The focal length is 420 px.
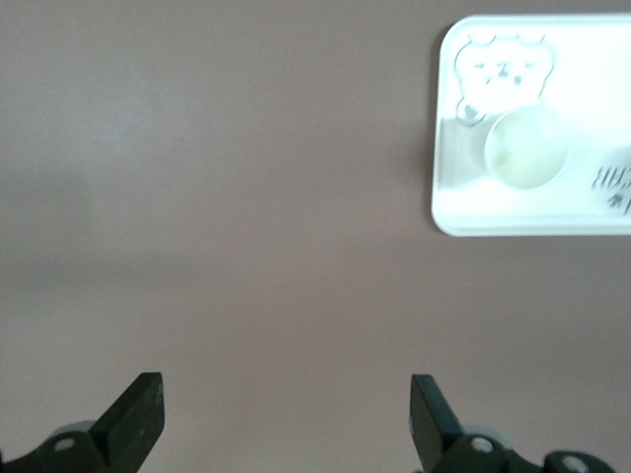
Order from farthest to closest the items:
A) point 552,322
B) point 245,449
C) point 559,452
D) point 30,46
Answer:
point 245,449 → point 552,322 → point 30,46 → point 559,452

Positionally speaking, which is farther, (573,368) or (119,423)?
(573,368)

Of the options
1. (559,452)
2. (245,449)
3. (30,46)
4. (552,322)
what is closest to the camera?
(559,452)

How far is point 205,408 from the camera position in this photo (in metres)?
0.523

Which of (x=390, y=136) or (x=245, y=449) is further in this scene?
(x=245, y=449)

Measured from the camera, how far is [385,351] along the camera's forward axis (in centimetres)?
50.5

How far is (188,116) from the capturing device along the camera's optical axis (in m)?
0.443

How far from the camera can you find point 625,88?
1.427 ft

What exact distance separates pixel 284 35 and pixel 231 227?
0.210m

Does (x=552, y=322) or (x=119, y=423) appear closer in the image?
(x=119, y=423)

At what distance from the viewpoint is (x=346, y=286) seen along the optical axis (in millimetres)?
486

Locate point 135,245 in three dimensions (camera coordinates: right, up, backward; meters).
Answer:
(-0.205, -0.010, -0.475)

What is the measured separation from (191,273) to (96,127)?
18.7 centimetres

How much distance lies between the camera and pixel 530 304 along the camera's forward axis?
49.2 centimetres

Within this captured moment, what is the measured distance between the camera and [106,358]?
1.664ft

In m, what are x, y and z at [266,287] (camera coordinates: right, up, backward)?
(-0.057, -0.059, -0.486)

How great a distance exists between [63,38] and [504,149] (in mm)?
474

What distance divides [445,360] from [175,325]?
1.075 ft

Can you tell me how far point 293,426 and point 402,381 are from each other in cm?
14.9

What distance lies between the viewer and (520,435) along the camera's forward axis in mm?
534

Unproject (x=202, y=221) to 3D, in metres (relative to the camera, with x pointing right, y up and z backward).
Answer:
(-0.126, 0.017, -0.469)

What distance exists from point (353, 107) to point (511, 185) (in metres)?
0.178

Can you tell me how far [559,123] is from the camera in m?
0.435
